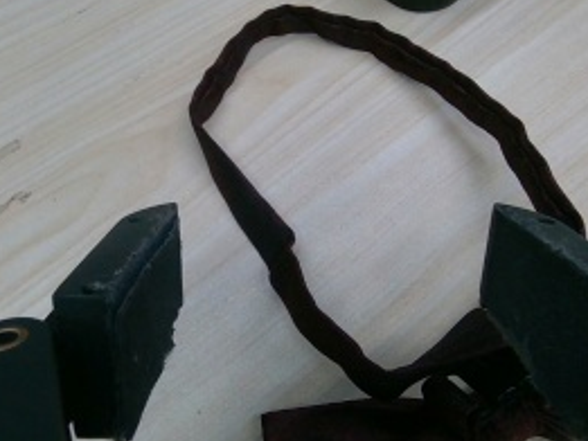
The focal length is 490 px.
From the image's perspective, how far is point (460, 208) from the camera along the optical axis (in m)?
0.168

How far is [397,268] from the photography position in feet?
0.525

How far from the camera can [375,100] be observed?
19.3 cm

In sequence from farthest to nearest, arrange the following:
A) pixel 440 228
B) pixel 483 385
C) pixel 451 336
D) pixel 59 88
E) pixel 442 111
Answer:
1. pixel 59 88
2. pixel 442 111
3. pixel 440 228
4. pixel 451 336
5. pixel 483 385

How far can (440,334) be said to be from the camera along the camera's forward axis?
0.149 meters

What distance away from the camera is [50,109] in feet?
0.668

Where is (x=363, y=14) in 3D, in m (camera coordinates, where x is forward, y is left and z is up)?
(0.216, -0.031, 0.092)

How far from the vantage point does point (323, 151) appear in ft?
0.601

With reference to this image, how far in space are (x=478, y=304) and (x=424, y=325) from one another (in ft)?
0.060

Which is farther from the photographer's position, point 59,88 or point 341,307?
point 59,88

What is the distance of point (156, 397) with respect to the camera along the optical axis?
14.7 cm

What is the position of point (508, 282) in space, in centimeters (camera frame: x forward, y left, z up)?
(9.2, -4.0, -1.2)

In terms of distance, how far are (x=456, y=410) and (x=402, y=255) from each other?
0.189 ft

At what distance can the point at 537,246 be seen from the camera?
8.3 cm

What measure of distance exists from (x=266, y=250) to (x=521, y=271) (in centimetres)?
9.1

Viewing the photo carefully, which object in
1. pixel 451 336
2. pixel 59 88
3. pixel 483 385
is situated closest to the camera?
pixel 483 385

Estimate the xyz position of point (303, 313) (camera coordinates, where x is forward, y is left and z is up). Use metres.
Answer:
(0.153, -0.003, -0.029)

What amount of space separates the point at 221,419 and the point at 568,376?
0.322ft

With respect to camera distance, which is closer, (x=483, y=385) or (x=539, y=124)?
(x=483, y=385)

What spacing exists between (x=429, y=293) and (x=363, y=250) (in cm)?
2.5

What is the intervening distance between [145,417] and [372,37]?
164 millimetres

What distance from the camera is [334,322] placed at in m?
0.153

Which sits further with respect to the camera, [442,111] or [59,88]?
[59,88]
